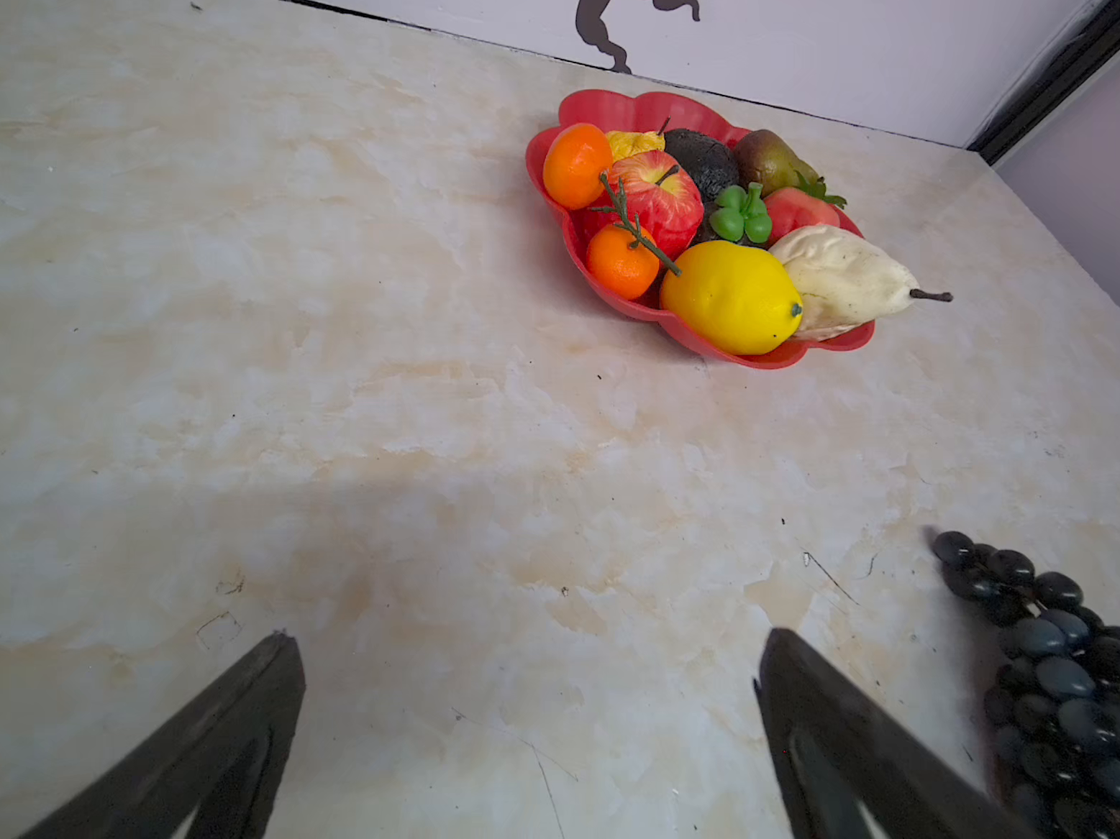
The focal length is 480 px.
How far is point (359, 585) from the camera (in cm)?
20.6
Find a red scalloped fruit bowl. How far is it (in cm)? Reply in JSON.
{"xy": [606, 109], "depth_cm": 37.0}
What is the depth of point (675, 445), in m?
0.284
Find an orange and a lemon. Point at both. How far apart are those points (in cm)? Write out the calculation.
Orange: at (582, 154), depth ≈ 27.0 cm
Lemon: at (730, 295), depth ≈ 26.1 cm
Difference across the image ≈ 10.9 cm
Depth difference = 27.0 - 26.1 = 0.9 cm
Distance = √(difference across the image² + depth difference²) = √(10.9² + 0.9²) = 10.9 cm
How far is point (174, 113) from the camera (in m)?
0.317
